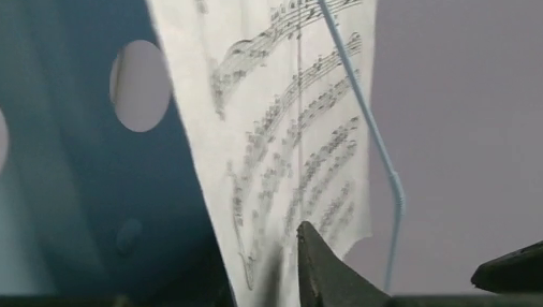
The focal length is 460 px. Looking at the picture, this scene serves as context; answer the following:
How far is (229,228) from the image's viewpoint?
10.1 centimetres

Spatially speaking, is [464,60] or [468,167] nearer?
[464,60]

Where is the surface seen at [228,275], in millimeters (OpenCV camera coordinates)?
(-9, 24, 92)

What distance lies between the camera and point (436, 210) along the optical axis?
64.4 centimetres

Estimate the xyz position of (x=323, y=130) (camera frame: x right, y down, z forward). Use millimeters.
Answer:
(23, -10, 204)

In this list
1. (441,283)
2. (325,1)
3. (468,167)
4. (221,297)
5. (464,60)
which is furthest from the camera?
(441,283)

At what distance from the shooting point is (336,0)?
19.8 cm

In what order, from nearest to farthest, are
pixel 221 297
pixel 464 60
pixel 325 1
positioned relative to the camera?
1. pixel 221 297
2. pixel 325 1
3. pixel 464 60

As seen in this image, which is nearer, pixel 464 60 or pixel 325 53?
pixel 325 53

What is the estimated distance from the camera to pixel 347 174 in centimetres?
25.2

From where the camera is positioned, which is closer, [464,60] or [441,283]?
[464,60]

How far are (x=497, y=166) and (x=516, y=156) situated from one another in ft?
0.087

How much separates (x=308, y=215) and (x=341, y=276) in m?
0.104

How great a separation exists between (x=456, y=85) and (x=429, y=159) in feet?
0.345

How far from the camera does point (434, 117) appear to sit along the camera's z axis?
59.3 cm

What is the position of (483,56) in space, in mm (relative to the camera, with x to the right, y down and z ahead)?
(254, -116, 548)

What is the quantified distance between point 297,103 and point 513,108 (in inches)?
19.07

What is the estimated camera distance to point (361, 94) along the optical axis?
0.248 m

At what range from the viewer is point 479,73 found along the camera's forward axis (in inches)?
21.89

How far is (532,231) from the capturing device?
0.613 metres

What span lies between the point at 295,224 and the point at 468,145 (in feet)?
1.588

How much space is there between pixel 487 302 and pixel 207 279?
68 millimetres

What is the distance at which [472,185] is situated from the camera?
0.612 meters
